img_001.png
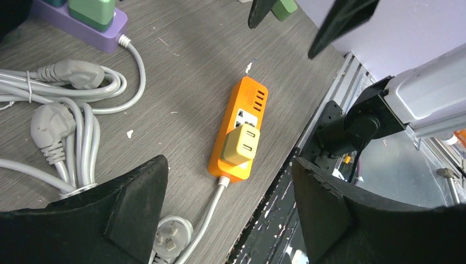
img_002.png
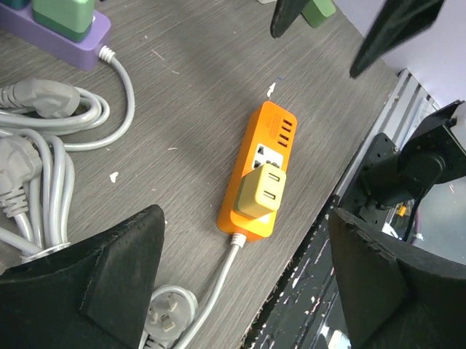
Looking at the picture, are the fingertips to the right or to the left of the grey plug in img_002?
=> right
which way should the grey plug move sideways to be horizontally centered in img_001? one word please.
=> right
